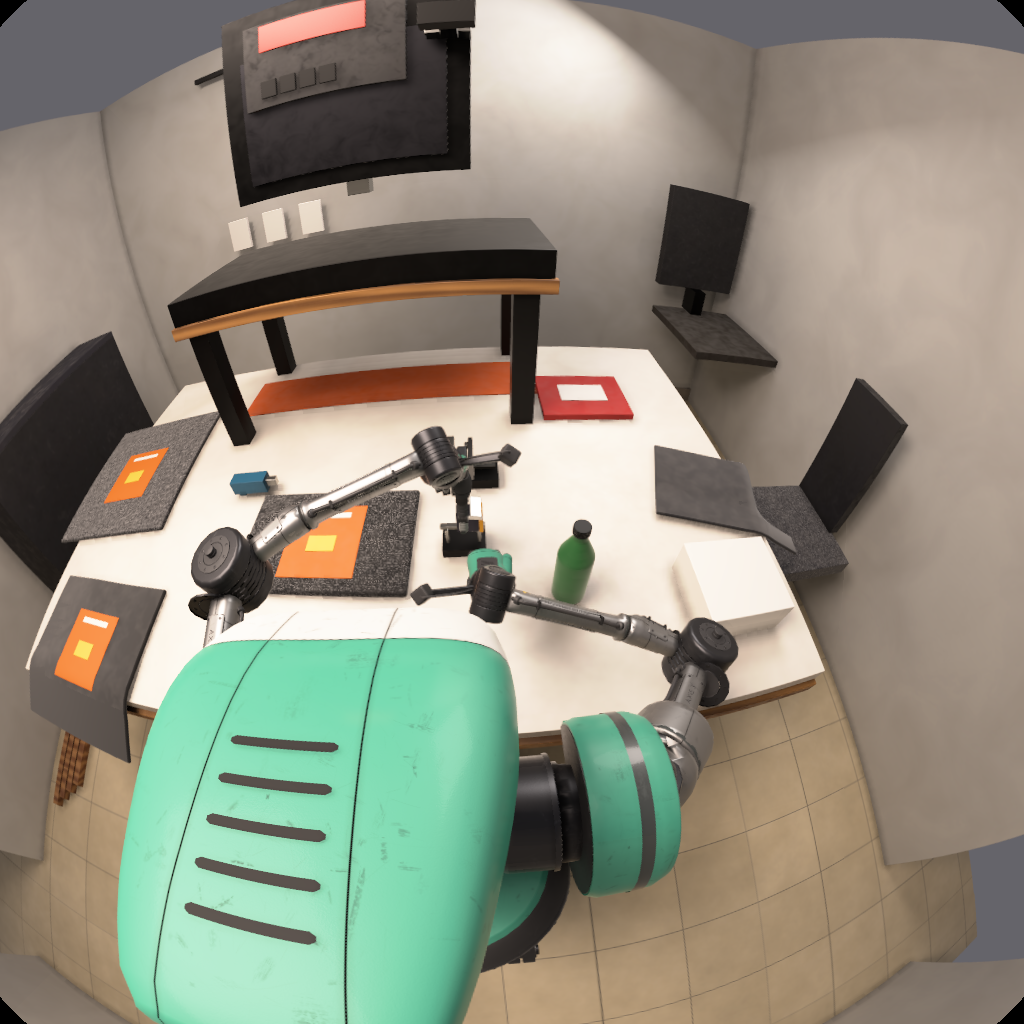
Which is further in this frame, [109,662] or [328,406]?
[328,406]

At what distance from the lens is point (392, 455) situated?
3.943ft

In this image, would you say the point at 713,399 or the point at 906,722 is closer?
the point at 906,722

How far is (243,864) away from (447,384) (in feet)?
4.88

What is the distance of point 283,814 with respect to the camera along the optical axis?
119 mm

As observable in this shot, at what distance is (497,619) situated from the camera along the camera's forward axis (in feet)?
1.81

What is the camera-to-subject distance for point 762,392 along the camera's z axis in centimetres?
194.9

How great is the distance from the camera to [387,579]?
896 mm

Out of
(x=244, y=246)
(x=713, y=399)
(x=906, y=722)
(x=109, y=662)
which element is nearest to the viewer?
(x=109, y=662)

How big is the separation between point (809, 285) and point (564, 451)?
1496mm

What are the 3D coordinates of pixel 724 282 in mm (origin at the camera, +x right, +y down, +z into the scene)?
(1224, -1322, 1992)

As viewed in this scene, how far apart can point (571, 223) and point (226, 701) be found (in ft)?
8.05

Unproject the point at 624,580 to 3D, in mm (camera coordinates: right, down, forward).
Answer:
(253, 154, 927)

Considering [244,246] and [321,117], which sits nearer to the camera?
[321,117]

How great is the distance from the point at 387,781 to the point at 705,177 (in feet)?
8.99

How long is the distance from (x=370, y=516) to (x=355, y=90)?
1.15m

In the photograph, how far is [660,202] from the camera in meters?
1.81

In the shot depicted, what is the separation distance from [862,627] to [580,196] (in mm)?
2457

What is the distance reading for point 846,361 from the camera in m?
1.30

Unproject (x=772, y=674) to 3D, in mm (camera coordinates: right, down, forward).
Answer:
(565, 352, 756)

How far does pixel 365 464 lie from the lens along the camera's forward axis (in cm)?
117.5

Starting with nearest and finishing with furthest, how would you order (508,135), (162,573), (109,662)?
(109,662) < (162,573) < (508,135)

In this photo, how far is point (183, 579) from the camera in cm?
87.8
